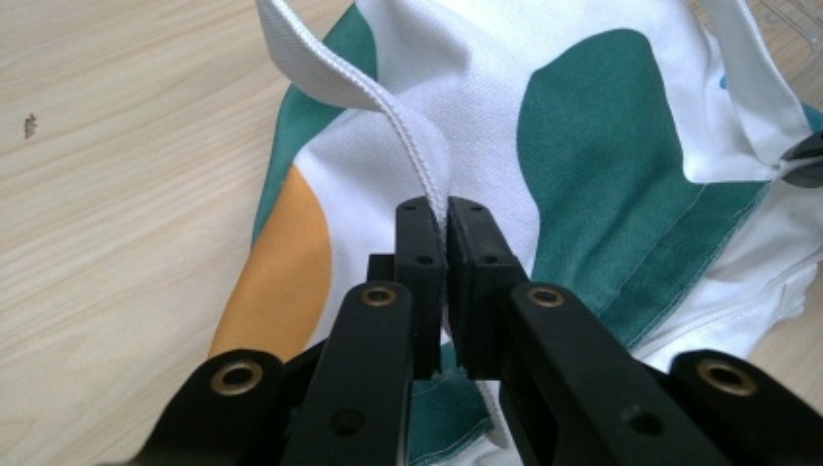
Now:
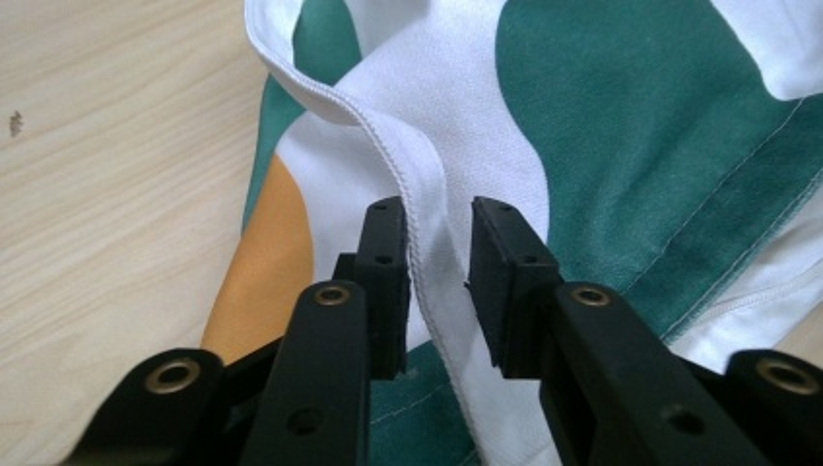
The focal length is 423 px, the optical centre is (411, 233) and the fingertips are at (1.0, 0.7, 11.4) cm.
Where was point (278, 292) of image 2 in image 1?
[293, 296]
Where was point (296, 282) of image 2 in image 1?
[312, 289]
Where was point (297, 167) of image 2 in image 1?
[315, 179]
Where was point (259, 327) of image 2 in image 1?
[271, 329]
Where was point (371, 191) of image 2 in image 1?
[383, 208]
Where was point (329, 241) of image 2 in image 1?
[346, 252]
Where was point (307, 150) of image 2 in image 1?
[324, 165]
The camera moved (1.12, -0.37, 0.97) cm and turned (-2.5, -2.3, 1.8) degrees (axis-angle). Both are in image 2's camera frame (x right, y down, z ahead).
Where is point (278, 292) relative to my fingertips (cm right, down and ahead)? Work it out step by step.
In image 1: (293, 296)
Lens distortion: small
Corrected for the turn = (293, 296) rotated by (2.5, 2.3, -1.8) degrees = (313, 280)
Shift in x = 313 - 278 = 35 px
Pixels from centre = 313 - 411 = -98 px
Depth = (focal length * move right - pixels from centre * move ahead) / shift = (423 * 1.12 - (-98) * 0.97) / 35 = (473.76 - (-95.06)) / 35 = 568.82 / 35 = 16.3 cm
Right of the camera = (x - centre x) * depth / focal length = (278 - 411) * 16.3 / 423 = -5.1 cm
Down from the camera = (y - centre y) * depth / focal length = (292 - 233) * 16.3 / 423 = 2.3 cm
Offset = (right, down, depth) - fingertips = (-5.1, 2.3, 16.3) - (1.0, 0.7, 11.4) = (-6.1, 1.6, 4.9) cm
Between the fingers? no
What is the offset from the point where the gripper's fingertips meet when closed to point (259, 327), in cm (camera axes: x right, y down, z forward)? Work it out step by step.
In image 1: (271, 329)
Lens distortion: small
Corrected for the turn = (271, 329) rotated by (2.5, 2.3, -1.8) degrees = (293, 313)
Shift in x = 293 - 259 = 34 px
Pixels from centre = 293 - 411 = -118 px
Depth = (focal length * move right - pixels from centre * move ahead) / shift = (423 * 1.12 - (-118) * 0.97) / 34 = (473.76 - (-114.46)) / 34 = 588.22 / 34 = 17.3 cm
Right of the camera = (x - centre x) * depth / focal length = (259 - 411) * 17.3 / 423 = -6.2 cm
Down from the camera = (y - centre y) * depth / focal length = (327 - 233) * 17.3 / 423 = 3.8 cm
Offset = (right, down, depth) - fingertips = (-6.2, 3.8, 17.3) - (1.0, 0.7, 11.4) = (-7.2, 3.1, 5.9) cm
Between the fingers? no
